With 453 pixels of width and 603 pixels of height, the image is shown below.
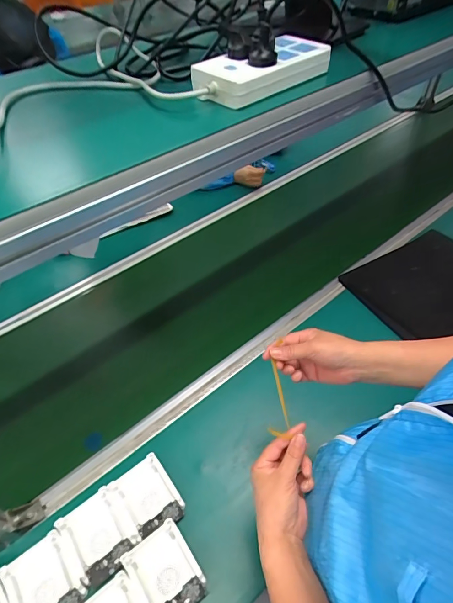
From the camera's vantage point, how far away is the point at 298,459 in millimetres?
431

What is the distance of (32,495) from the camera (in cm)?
63.3

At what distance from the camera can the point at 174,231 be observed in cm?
118.4

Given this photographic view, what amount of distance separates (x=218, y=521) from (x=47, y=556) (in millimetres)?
266

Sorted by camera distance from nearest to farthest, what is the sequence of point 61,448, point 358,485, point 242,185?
1. point 358,485
2. point 61,448
3. point 242,185

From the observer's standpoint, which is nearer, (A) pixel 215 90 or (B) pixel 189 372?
(A) pixel 215 90

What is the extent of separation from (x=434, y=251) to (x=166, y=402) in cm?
82.8

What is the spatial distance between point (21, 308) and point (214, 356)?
565 millimetres

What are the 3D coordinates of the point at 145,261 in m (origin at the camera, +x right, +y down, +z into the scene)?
(-0.250, -0.124, 1.108)

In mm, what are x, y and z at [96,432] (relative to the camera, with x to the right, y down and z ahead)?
(-262, 264, 721)

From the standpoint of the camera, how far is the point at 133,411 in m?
0.756

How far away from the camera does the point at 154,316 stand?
903 millimetres

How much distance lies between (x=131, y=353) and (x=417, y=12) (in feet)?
3.107

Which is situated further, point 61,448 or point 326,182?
point 326,182

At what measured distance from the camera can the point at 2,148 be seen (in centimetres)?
47.2

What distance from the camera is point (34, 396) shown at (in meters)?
0.745

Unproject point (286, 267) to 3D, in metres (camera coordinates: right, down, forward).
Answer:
(0.186, -0.105, 1.107)

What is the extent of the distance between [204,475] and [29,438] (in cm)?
34.4

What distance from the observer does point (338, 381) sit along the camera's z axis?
0.488 metres

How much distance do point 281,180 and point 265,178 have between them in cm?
7.8

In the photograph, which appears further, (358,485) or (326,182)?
(326,182)

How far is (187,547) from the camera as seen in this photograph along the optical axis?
0.566m

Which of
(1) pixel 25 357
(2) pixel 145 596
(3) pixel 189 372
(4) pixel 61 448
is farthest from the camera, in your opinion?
(1) pixel 25 357
